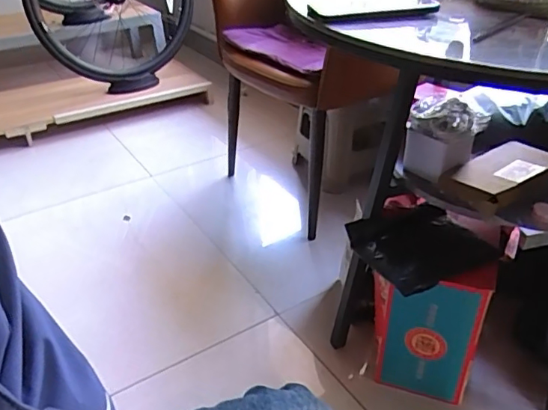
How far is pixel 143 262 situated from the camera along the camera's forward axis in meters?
1.41

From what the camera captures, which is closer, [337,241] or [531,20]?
[531,20]

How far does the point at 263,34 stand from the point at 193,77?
0.86 m

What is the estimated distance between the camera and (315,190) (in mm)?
1621

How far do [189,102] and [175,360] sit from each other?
1328 millimetres

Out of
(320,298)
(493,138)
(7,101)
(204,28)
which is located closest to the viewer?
(493,138)

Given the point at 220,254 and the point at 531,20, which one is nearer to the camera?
the point at 531,20

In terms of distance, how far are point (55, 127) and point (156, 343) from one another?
3.541ft

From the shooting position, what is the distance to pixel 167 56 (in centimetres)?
216.8

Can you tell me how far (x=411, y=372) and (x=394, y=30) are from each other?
63.8cm

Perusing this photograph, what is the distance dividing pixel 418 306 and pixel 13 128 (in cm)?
157.5

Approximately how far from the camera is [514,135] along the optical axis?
0.91 meters

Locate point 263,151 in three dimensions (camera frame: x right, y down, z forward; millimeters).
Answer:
(-39, -208, 2012)

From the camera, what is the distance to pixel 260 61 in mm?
1315

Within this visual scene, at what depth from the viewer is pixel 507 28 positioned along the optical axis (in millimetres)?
627

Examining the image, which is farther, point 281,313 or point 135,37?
point 135,37

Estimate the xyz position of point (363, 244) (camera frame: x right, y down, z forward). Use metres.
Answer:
(0.158, 0.069, 0.915)

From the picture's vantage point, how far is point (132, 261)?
141.9 cm

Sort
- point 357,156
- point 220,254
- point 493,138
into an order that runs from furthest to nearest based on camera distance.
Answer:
1. point 357,156
2. point 220,254
3. point 493,138

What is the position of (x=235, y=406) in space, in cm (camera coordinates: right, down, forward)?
(-3.2, 16.9, 43.5)

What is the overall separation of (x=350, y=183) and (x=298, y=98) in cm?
50.0

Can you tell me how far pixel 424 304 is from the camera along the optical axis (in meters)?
0.87

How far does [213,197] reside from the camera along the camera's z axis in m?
1.71
